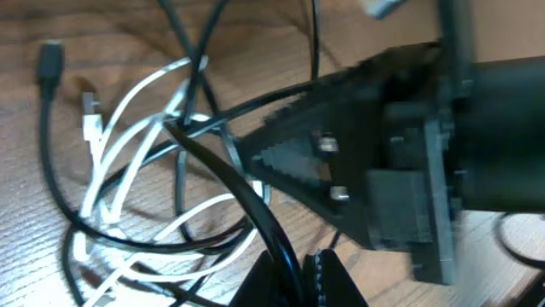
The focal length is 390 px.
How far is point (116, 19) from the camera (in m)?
0.227
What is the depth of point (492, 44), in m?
0.429
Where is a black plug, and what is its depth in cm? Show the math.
Location: (51, 50)
Endpoints: (46, 98), (53, 40)
Size in pixels = √((53 - 46)² + (98 - 40)²) = 58 px
Real size ≈ 3.1 cm
Depth = focal length · real size / size in pixels = 390 · 3.1 / 58 = 20.8 cm
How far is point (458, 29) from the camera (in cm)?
12.8
